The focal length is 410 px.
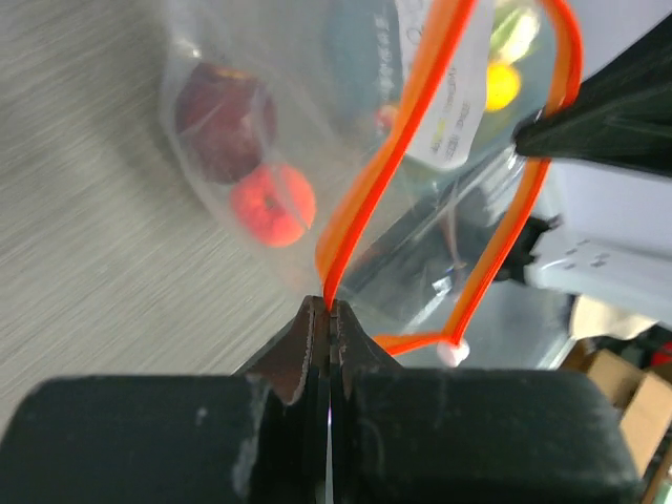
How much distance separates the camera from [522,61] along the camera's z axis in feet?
1.877

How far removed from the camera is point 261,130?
40.9 centimetres

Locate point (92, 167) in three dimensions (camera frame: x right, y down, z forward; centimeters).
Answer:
(-19.7, -7.0, 33.0)

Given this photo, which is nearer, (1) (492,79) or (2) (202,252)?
(2) (202,252)

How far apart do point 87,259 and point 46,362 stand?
0.301 feet

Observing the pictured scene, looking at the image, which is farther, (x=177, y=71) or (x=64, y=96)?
(x=177, y=71)

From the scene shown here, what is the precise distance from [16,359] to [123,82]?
238 millimetres

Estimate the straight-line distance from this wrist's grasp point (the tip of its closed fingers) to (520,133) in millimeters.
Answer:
121

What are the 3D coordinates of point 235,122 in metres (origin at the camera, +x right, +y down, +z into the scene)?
(-0.097, -0.126, 0.392)

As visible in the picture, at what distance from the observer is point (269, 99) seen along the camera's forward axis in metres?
0.407

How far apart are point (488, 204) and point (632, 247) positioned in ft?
1.082

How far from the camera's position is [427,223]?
0.587 m

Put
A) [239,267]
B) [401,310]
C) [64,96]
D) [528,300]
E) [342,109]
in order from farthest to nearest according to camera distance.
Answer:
[528,300]
[401,310]
[342,109]
[239,267]
[64,96]

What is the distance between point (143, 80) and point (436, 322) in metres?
0.506

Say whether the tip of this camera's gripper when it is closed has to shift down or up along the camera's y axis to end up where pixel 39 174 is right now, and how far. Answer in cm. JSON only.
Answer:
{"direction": "up", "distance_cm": 7.9}

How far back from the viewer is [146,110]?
34.4cm

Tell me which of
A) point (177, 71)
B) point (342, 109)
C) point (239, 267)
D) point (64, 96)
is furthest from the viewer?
point (342, 109)

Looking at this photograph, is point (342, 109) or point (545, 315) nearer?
point (342, 109)

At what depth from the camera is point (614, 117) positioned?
171 millimetres

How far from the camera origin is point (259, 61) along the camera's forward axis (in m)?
0.393

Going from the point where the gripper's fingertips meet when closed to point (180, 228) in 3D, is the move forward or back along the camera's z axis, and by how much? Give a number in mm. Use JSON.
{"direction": "forward", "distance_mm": 232}

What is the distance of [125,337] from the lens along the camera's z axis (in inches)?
14.64

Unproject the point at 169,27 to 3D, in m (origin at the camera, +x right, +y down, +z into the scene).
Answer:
(-0.140, -0.189, 0.341)

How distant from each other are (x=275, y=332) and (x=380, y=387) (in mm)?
447

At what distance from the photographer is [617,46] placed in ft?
1.882

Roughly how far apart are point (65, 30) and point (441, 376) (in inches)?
15.04

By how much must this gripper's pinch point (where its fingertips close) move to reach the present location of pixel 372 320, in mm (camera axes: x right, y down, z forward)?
(51, 71, 407)
